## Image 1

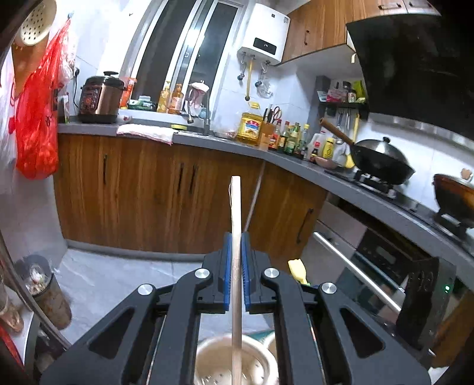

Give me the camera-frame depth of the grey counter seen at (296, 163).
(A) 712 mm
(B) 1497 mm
A
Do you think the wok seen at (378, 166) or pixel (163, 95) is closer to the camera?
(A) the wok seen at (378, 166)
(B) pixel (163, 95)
A
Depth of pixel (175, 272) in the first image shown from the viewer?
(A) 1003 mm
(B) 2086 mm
A
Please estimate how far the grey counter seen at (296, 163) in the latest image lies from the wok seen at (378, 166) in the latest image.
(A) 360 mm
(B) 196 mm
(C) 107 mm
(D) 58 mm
A
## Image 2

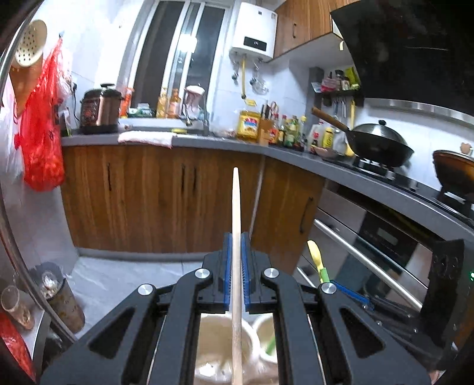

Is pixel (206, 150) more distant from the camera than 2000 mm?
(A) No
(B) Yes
A
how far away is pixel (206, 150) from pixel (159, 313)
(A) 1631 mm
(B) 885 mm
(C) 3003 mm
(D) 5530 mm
B
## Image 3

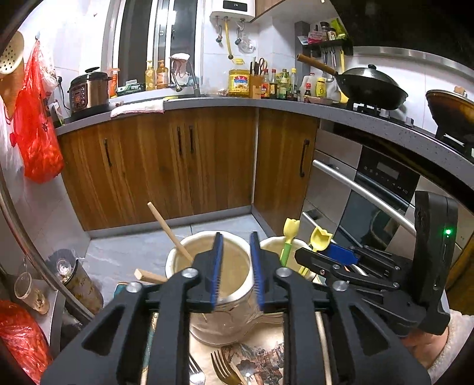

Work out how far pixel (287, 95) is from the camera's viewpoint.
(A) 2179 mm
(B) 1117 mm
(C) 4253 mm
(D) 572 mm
B
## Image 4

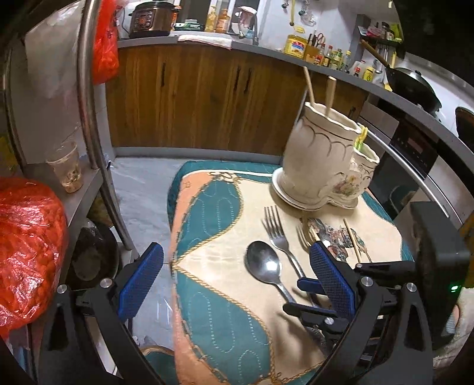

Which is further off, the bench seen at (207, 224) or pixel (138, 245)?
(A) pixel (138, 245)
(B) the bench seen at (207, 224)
A
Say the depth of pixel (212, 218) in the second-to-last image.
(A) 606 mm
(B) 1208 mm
B
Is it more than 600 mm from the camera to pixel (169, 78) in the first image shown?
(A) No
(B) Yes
B
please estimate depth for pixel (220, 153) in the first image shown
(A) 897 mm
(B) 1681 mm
A
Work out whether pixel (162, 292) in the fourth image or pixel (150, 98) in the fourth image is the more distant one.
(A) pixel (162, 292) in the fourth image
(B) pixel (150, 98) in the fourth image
B
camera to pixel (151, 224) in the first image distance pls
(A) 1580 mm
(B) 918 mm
B
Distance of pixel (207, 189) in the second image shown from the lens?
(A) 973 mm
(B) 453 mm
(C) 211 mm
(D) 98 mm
A
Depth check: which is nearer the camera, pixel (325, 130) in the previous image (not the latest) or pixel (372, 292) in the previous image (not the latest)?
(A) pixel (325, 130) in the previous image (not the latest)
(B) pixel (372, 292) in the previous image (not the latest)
B
